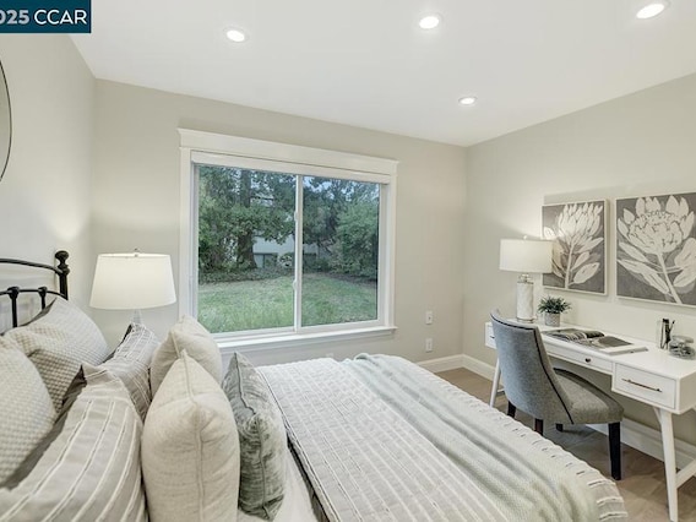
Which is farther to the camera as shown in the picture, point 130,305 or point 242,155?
point 242,155

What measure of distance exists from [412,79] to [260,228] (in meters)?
1.70

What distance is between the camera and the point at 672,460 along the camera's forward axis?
1.86 meters

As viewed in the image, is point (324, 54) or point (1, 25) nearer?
point (1, 25)

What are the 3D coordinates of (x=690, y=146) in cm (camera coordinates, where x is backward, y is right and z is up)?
(-220, 218, 73)

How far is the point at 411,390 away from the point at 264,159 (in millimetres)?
2180

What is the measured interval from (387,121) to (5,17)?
251cm

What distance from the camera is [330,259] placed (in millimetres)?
3390

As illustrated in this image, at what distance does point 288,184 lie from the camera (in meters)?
3.15

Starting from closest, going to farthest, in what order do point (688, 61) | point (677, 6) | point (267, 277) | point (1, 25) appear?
point (1, 25), point (677, 6), point (688, 61), point (267, 277)

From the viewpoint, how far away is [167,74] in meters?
2.36

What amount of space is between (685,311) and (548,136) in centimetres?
170

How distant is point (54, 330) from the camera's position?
121 cm

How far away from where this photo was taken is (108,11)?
1.73m

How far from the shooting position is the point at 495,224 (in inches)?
140

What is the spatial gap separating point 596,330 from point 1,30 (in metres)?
3.78

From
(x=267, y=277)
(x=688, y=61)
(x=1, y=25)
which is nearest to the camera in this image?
(x=1, y=25)

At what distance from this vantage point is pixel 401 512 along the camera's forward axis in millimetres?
991

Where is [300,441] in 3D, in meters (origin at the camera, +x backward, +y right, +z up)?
(-1.33, -0.18, -0.69)

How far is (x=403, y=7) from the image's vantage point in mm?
1670

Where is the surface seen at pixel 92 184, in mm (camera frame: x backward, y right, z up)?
(-2436, -1774, 533)

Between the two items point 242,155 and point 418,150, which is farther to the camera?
point 418,150

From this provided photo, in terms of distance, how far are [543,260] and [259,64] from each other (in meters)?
2.52
